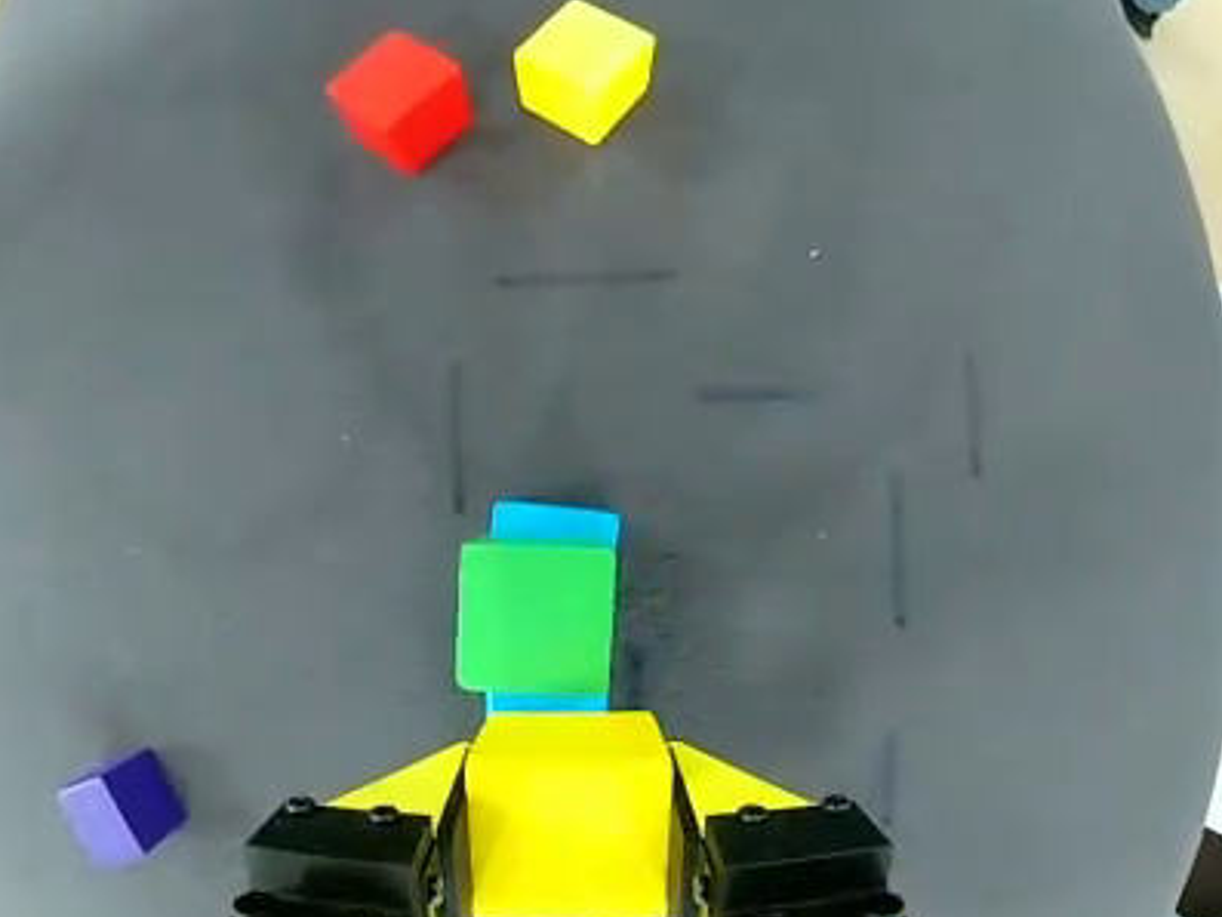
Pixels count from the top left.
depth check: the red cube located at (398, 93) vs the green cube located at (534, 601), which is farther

red cube

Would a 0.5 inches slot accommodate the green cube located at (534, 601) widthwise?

No

